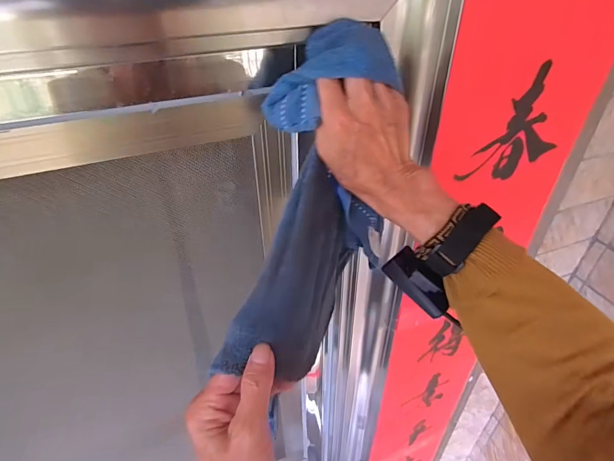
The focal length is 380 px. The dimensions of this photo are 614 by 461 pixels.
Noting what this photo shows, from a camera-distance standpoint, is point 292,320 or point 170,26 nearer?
point 292,320

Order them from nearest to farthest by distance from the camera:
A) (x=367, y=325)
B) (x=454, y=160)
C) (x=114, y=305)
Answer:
1. (x=454, y=160)
2. (x=367, y=325)
3. (x=114, y=305)

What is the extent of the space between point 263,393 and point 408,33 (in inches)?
13.36

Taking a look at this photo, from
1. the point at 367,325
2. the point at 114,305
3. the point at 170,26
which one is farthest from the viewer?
the point at 114,305

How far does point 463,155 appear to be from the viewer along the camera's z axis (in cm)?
44.6

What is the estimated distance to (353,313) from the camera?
60.4cm

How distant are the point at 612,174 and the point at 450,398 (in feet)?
1.975

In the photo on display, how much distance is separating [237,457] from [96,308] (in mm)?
833

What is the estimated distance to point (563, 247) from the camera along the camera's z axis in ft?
2.497

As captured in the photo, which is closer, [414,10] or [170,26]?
[414,10]

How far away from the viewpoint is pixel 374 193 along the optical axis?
33.7 cm

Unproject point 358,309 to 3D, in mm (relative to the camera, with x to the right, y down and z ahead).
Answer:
(81, 125, 591)

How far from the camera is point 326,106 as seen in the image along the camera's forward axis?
1.060 ft

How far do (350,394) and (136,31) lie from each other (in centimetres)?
69.9

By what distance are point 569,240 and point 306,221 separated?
2.141ft

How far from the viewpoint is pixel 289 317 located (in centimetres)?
30.3

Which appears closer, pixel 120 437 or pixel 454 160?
pixel 454 160

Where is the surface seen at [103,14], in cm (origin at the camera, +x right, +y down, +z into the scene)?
(-18.6, -19.8, 34.5)

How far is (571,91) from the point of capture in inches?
17.94

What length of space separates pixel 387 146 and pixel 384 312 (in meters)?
0.359

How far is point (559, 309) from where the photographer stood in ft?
0.951

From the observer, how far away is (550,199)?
59.0 centimetres

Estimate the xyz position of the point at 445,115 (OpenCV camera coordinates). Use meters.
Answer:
(0.158, -0.130, 0.427)
